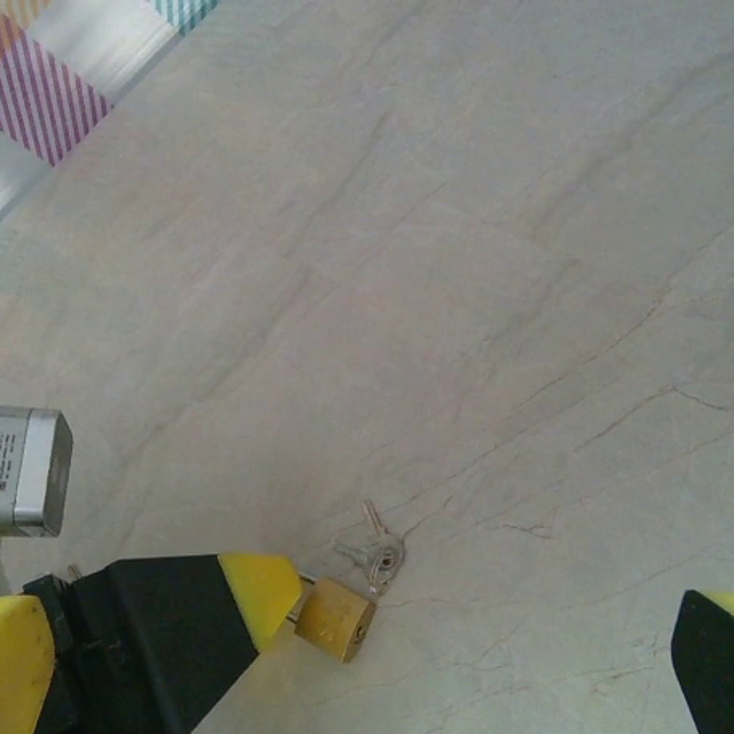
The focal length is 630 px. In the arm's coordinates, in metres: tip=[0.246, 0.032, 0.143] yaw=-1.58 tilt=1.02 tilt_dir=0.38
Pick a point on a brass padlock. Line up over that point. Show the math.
Brass padlock: at (335, 615)
Where the gripper would land: (593, 658)
Offset right in the image: about -0.090 m
Offset up in the image: about 0.018 m
Image right, in the arm's axes = (cos(yaw), sin(yaw)) = (cos(-1.58), sin(-1.58)) = (-0.009, -1.000)
Image up, in the arm's axes = (-sin(yaw), cos(yaw)) = (1.000, -0.009)
Move = offset right * image right + offset up * image up = -0.090 * (-0.009, -1.000) + 0.018 * (1.000, -0.009) = (0.019, 0.090) m
New position = tip + move = (0.246, 0.032) + (0.019, 0.090) = (0.265, 0.122) m
Distance to move = sqrt(0.019^2 + 0.090^2) = 0.092 m
Lined up before moving (within 0.02 m)? 0.092 >= 0.02, so no
